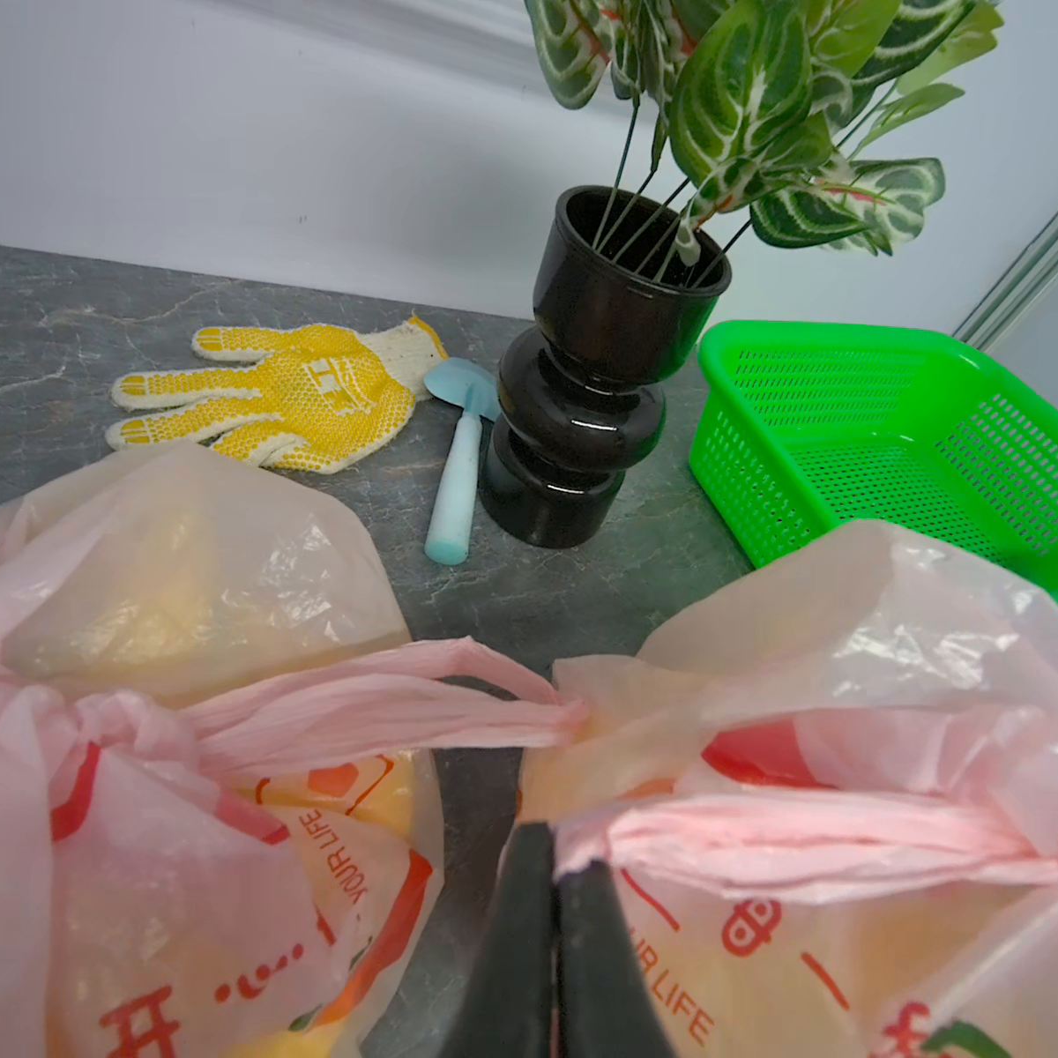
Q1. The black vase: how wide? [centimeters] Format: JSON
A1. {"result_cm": 9.4}

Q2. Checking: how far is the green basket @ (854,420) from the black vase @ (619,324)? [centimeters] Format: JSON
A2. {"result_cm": 41.3}

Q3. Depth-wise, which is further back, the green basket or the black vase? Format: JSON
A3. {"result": "green basket"}

